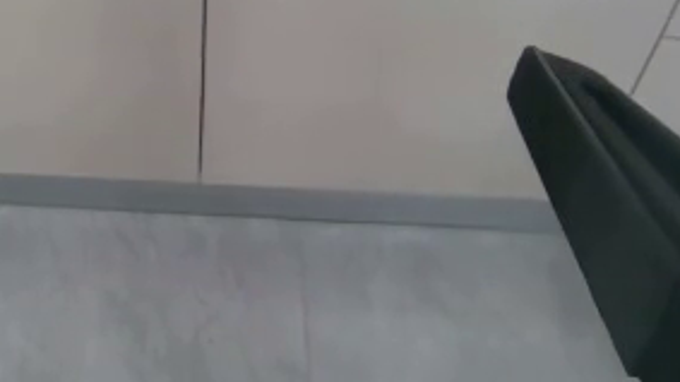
* **the spot at pixel 207,200 z-depth:** 99.9 centimeters
* **camera-to-spot at pixel 421,373 distance:** 91.8 centimeters
* **camera range to the spot at pixel 164,224:** 99.2 centimeters
* **depth to the spot at pixel 364,258:** 100.6 centimeters
* **farther of the spot at pixel 330,272 and the spot at pixel 407,109:** The spot at pixel 330,272
* **range to the spot at pixel 553,344:** 96.5 centimeters
